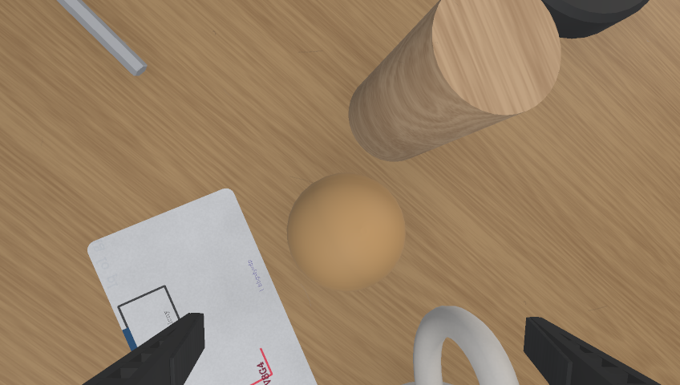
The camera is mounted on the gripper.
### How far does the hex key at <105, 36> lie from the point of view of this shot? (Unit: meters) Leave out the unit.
0.169

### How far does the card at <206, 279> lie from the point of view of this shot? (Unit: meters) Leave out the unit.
0.175

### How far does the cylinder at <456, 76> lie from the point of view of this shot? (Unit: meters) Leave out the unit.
0.120

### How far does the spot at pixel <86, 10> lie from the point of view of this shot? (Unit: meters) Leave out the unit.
0.168

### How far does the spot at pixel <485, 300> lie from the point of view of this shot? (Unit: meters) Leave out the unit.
0.203

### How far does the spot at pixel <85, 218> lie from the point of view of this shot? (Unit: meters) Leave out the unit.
0.167

